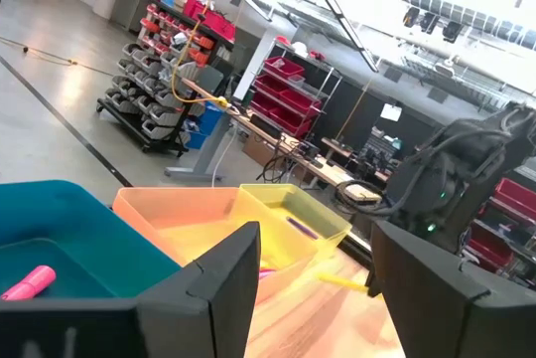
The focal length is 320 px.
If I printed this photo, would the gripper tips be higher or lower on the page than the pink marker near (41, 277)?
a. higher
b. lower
a
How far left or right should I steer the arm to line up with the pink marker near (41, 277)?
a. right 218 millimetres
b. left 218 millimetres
b
